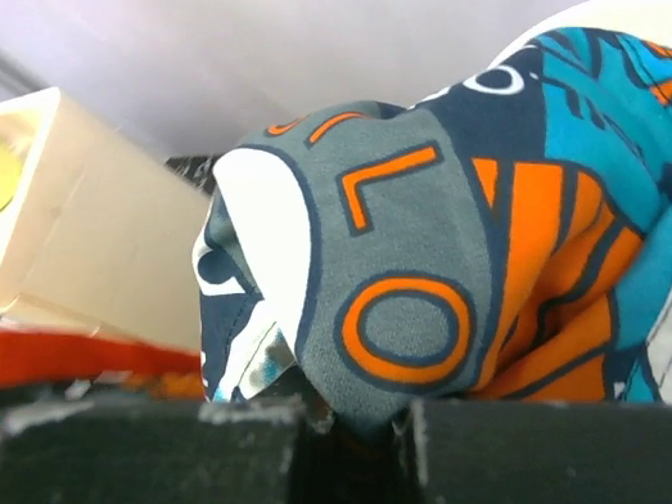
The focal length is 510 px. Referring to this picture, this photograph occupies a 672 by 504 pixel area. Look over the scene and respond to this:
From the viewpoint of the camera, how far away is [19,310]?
0.416 meters

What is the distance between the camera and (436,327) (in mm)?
73

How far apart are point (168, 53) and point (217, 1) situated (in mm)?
126

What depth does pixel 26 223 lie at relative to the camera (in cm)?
41.7

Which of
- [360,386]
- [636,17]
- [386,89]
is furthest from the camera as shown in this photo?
[386,89]

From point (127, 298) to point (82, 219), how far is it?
0.276 feet

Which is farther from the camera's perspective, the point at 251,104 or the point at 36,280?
the point at 251,104

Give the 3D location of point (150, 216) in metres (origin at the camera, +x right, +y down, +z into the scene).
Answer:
(-0.184, -0.035, 0.513)

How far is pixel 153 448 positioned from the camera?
33 millimetres

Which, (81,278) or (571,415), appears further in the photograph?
(81,278)

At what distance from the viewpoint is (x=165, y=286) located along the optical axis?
524 millimetres

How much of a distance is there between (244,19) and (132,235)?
233mm

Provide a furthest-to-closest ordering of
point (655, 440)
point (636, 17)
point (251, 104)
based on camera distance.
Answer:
point (251, 104), point (636, 17), point (655, 440)

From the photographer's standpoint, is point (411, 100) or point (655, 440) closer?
point (655, 440)

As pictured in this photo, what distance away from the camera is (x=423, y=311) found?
0.242 feet

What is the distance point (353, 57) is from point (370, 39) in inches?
1.26

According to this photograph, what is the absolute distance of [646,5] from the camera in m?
0.317

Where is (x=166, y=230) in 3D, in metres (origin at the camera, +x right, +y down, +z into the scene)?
(-0.174, -0.022, 0.529)

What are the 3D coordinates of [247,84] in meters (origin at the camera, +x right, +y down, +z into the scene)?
(-0.100, -0.191, 0.578)

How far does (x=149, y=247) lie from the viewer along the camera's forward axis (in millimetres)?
510

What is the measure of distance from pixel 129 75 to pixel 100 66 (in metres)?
0.037

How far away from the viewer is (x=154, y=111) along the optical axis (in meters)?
0.716

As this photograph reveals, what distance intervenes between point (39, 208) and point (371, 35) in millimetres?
318
